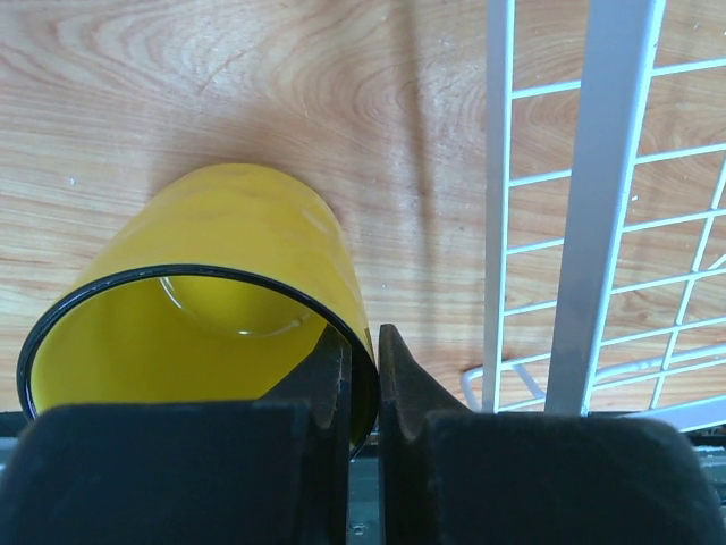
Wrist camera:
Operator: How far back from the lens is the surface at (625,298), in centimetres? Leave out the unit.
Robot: 24
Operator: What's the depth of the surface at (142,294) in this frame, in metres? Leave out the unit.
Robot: 0.15
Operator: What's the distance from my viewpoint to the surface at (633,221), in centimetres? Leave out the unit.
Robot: 21
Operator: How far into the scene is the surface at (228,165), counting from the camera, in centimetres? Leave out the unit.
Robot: 16
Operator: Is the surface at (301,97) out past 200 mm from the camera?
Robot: No.
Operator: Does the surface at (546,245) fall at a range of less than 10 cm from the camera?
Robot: No.
